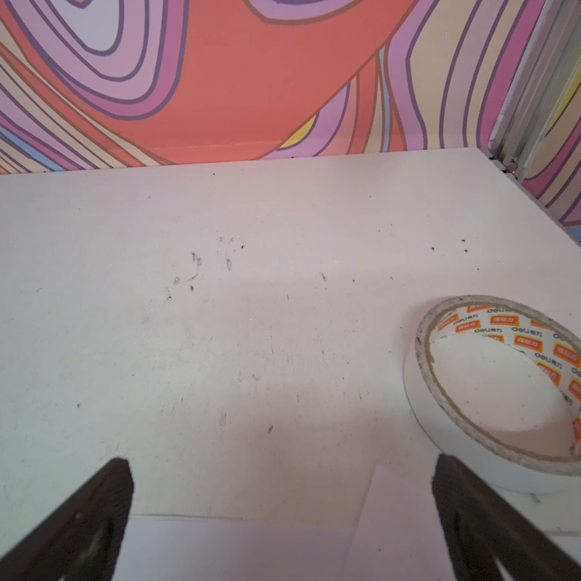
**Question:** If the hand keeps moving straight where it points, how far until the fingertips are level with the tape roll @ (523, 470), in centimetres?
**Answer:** 2.3

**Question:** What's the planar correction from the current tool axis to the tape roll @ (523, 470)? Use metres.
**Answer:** 0.099 to the right, 0.032 down

